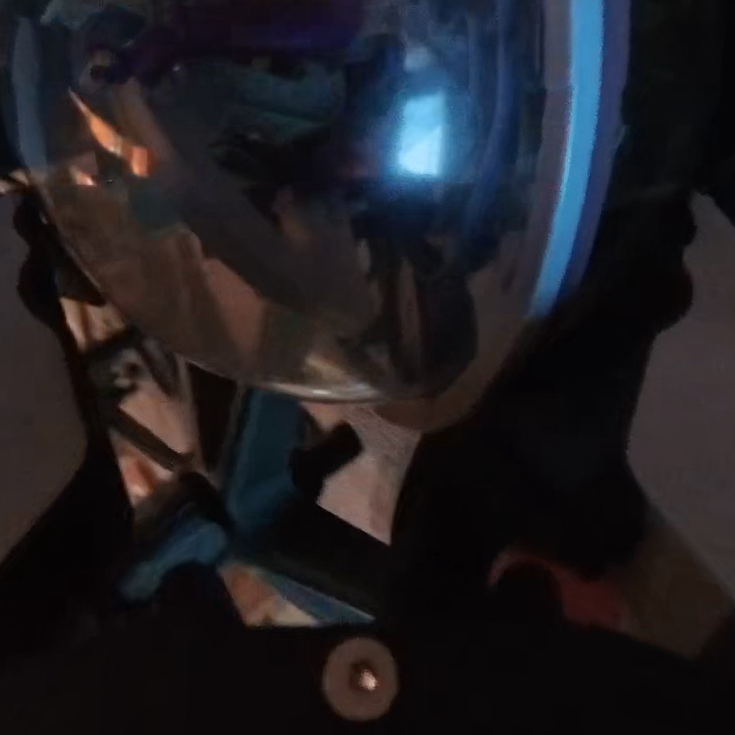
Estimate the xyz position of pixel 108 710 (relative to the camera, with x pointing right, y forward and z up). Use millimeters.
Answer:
(-19, 54, -24)

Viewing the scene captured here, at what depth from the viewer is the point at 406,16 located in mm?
79

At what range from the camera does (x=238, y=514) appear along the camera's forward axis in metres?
0.56

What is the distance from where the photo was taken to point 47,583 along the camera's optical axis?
0.07 metres

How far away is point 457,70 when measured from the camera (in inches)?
3.13

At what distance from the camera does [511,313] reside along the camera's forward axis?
95 mm

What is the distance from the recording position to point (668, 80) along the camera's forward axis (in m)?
0.09

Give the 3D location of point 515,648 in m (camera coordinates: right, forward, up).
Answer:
(0.012, 0.058, -0.021)

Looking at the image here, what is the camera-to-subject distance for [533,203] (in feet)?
0.28

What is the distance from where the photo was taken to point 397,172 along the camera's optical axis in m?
0.09

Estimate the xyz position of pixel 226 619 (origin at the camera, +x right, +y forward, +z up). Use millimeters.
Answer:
(-12, 63, -20)

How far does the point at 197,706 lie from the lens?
54 millimetres
